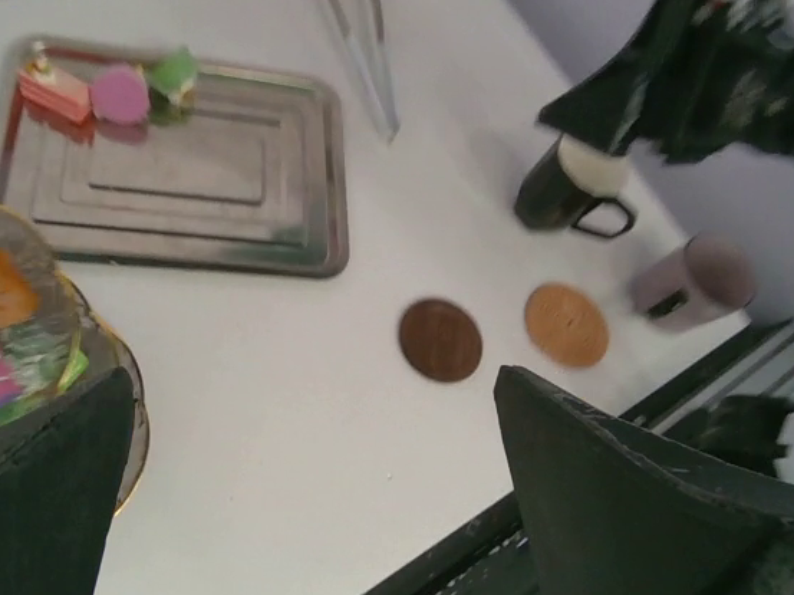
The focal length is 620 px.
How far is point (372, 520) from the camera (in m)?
0.542
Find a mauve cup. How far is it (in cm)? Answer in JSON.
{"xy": [694, 276], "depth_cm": 65.3}
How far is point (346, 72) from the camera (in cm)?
73.9
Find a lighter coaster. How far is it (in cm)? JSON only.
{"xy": [566, 324], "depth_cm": 67.5}
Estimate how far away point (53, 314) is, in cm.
31.1
